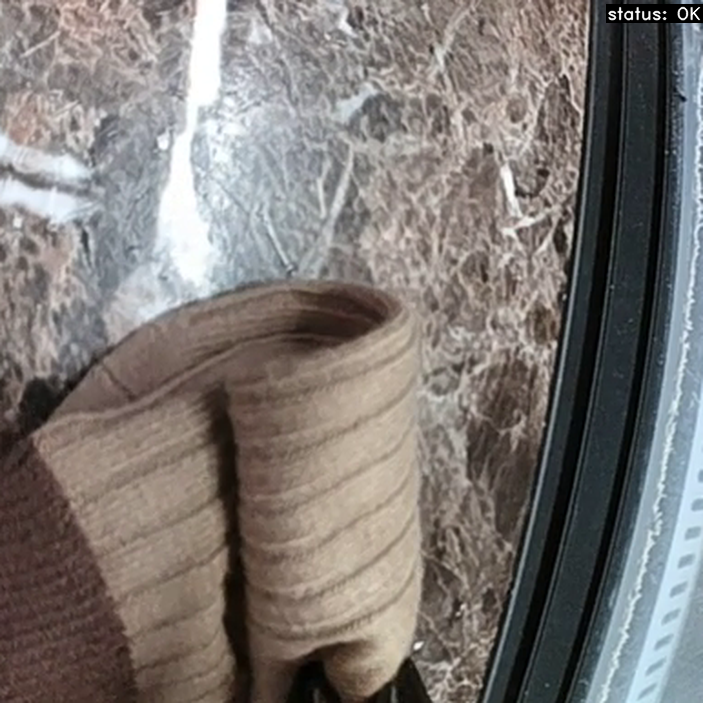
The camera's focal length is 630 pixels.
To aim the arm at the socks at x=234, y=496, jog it 16 mm to the left and 35 mm up.
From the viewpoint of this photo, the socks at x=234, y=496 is 78 mm away.
